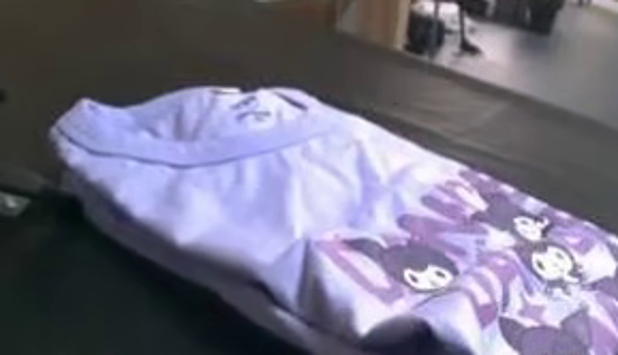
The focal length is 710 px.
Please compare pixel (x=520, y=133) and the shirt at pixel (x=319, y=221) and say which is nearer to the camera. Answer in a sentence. Comparing how far pixel (x=520, y=133) and the shirt at pixel (x=319, y=221) are from the camera, the nearer is the shirt at pixel (x=319, y=221).
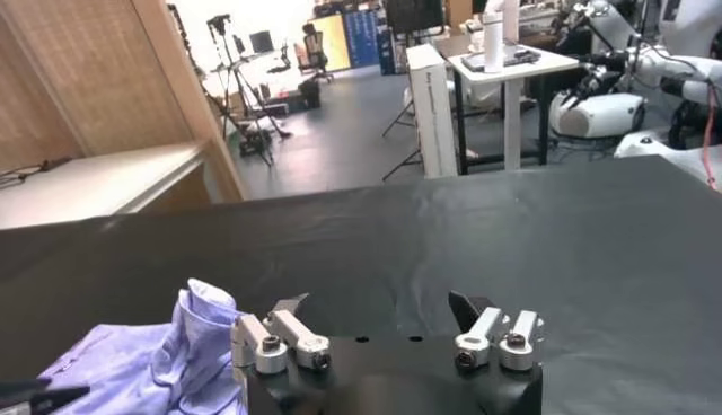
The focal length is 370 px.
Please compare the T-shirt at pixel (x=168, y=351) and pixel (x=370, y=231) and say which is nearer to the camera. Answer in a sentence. Comparing how far the T-shirt at pixel (x=168, y=351) and pixel (x=370, y=231) are from the camera, the nearer is the T-shirt at pixel (x=168, y=351).
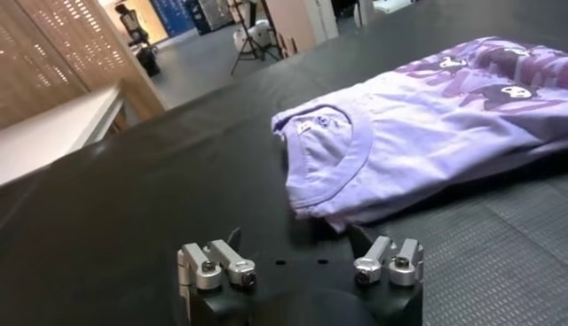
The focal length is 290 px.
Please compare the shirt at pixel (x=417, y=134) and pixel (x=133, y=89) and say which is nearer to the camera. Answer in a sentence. Comparing how far the shirt at pixel (x=417, y=134) and pixel (x=133, y=89) are from the camera, the nearer is the shirt at pixel (x=417, y=134).
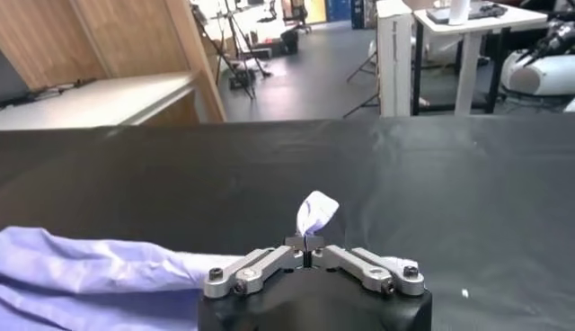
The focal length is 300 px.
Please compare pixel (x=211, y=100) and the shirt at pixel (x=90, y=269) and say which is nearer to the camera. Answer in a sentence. Comparing how far pixel (x=211, y=100) and the shirt at pixel (x=90, y=269) are from the camera, the nearer is the shirt at pixel (x=90, y=269).
